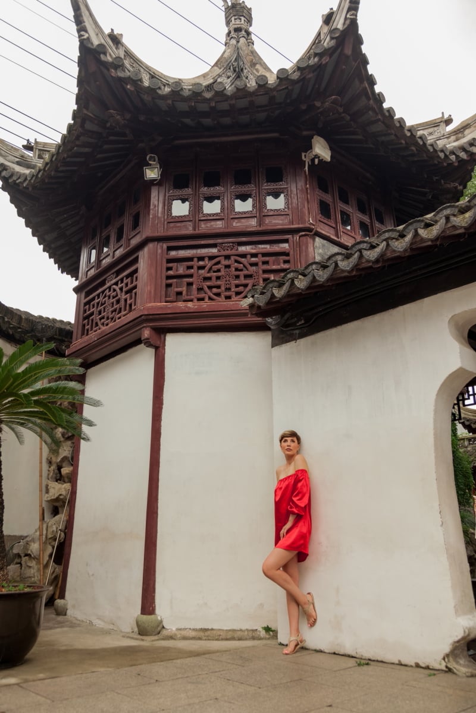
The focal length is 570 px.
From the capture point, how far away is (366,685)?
3.98m

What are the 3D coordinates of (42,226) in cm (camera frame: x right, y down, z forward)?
(-331, -221, 961)

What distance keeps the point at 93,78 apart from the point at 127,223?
1.97 m

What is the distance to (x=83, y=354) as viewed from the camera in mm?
8266

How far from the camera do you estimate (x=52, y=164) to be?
26.2 feet

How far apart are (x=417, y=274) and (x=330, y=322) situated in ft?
3.53

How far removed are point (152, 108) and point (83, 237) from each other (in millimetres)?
2942

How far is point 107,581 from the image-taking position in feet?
22.8

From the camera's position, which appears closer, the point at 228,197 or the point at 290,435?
the point at 290,435

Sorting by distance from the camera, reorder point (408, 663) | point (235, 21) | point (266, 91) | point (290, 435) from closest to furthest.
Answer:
1. point (408, 663)
2. point (290, 435)
3. point (266, 91)
4. point (235, 21)

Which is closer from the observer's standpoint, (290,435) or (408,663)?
(408,663)

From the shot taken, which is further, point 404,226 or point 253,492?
point 253,492

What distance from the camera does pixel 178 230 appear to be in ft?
24.7

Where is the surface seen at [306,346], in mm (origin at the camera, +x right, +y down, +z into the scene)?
(731, -105, 6082)

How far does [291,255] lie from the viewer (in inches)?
285

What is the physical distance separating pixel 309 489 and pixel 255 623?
5.49 ft

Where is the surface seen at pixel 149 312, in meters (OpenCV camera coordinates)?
(-1.10, -0.54, 7.03)

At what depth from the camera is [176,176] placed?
7895 mm

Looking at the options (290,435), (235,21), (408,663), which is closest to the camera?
(408,663)

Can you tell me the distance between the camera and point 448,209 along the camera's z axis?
4496 mm

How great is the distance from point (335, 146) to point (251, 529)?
5.27m

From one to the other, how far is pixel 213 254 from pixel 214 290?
52cm

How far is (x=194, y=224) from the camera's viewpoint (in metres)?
7.52
